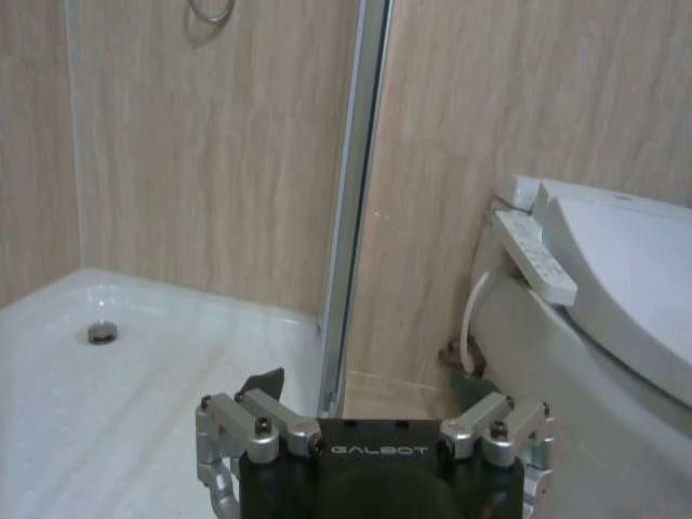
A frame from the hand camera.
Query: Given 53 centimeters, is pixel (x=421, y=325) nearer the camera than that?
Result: no
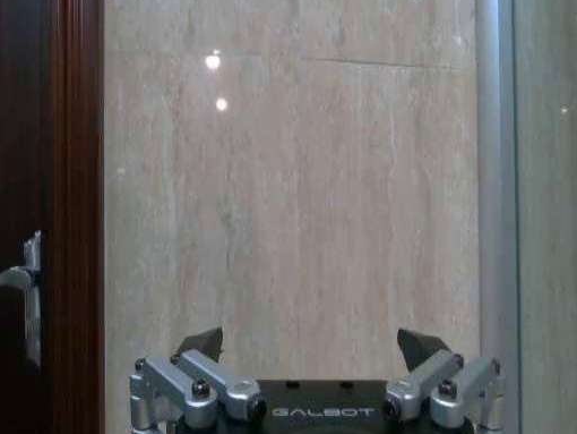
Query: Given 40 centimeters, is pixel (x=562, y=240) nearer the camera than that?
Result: no
